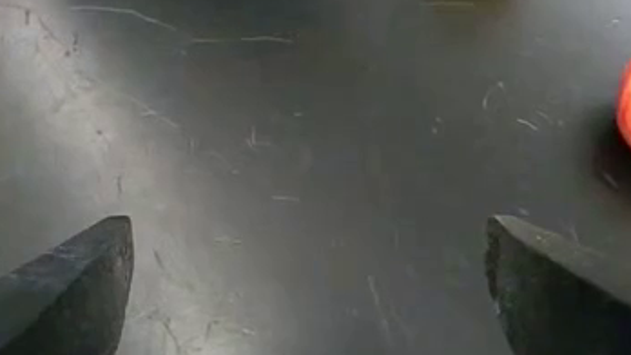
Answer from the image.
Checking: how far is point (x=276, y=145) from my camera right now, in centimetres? 33.0cm
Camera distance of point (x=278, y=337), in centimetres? 29.3cm
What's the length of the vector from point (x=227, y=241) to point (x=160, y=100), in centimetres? 9.8cm
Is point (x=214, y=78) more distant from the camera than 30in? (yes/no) no
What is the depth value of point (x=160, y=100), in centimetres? 34.6cm
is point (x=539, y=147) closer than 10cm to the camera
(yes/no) no
